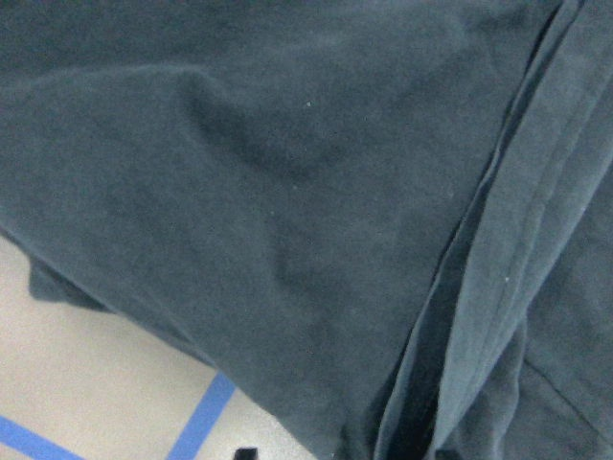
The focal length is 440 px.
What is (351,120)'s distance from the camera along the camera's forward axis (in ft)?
0.529

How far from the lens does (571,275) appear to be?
0.178 meters

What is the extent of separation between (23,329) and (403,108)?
168mm

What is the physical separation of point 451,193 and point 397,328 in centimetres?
5.4

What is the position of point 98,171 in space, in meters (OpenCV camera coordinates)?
(-0.068, -0.019, 0.143)

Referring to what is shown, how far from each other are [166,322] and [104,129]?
2.67 inches

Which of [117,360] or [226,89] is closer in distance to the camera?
[226,89]

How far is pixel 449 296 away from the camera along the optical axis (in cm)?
16.1

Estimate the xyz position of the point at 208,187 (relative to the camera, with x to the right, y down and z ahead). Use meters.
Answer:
(-0.034, -0.014, 0.152)

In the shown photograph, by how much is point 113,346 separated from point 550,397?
17.7cm

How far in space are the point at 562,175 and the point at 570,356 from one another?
0.244 feet

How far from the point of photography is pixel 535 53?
0.167 m

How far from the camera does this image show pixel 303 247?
162 mm

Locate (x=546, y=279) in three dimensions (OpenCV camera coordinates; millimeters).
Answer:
(96, 20, 179)

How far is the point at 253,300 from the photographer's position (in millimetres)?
154

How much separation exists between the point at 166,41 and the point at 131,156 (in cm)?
4.7

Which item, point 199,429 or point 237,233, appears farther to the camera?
point 199,429

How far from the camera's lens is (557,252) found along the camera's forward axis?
16.3 centimetres

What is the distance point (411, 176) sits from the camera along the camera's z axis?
0.165 meters

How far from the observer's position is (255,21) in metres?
0.162
